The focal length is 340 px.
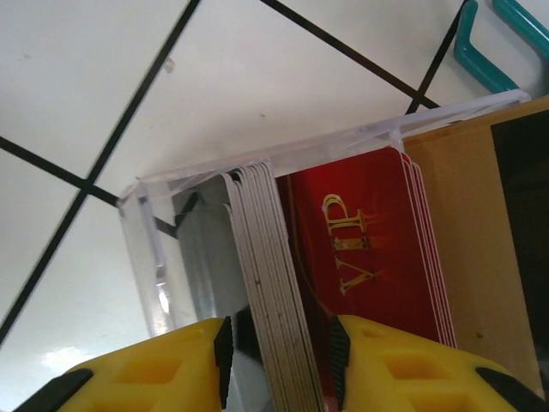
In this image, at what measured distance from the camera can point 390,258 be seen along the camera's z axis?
86mm

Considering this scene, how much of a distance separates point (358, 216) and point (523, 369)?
0.191 feet

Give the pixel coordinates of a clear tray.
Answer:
(146, 249)

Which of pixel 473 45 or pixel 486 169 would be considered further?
pixel 473 45

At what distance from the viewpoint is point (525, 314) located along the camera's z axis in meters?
0.09

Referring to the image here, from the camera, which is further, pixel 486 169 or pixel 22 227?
pixel 22 227

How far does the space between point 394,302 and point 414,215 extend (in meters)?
0.02

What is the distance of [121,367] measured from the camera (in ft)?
0.21

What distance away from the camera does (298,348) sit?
8.2cm

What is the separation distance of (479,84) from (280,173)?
0.10m

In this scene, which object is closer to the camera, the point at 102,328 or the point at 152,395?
the point at 152,395

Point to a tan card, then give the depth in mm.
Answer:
[463,257], 91 mm

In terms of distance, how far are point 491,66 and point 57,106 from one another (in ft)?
0.58

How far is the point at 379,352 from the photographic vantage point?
0.07 meters

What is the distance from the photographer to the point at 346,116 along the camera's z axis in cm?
14.2

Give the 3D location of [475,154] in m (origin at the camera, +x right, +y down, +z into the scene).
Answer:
(0.051, -0.014, 0.086)

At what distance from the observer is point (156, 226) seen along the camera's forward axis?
131 millimetres

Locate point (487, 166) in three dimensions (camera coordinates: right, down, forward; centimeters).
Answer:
(5.4, -1.1, 8.4)

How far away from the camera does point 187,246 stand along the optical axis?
0.12m
